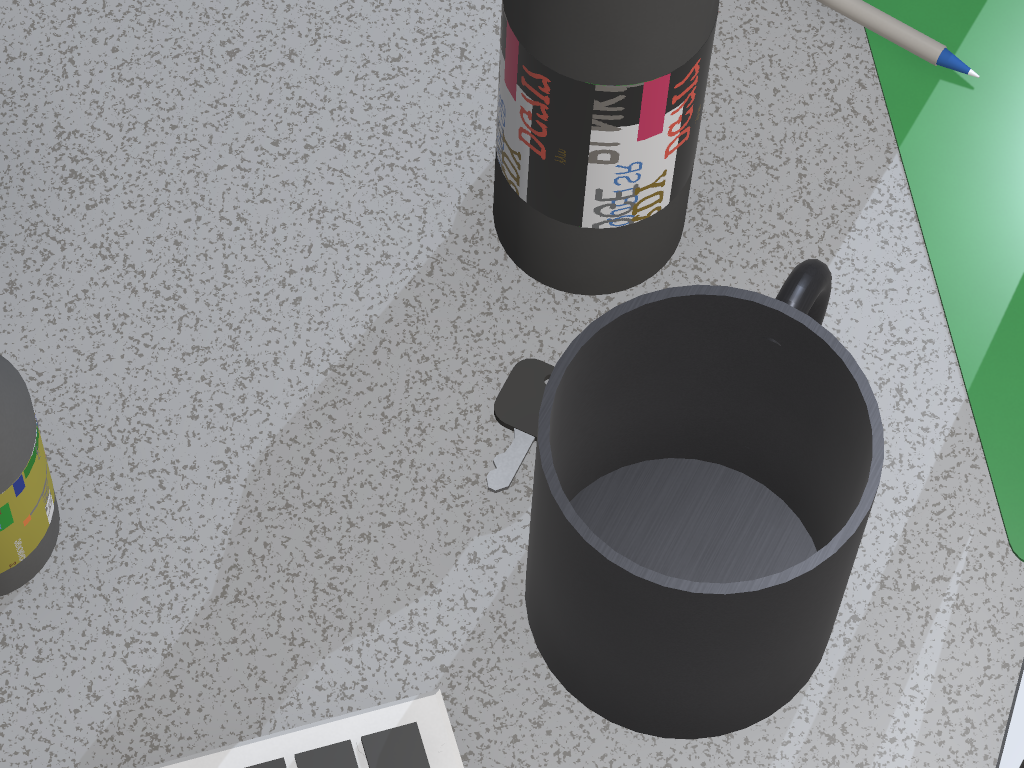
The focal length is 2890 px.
The mug @ (699, 492) has a depth from the camera of 0.852 metres.
A straight line from point (265, 472) to the mug @ (699, 492) would be 0.129 metres long.
Point (449, 250) lies at roughly 0.893 metres from the camera.
In camera coordinates, point (642, 73) has a depth of 0.782 metres.
The image puts point (341, 747) at a depth of 0.798 metres.
Relative to the camera, point (620, 615) sits at a depth of 0.757 metres.
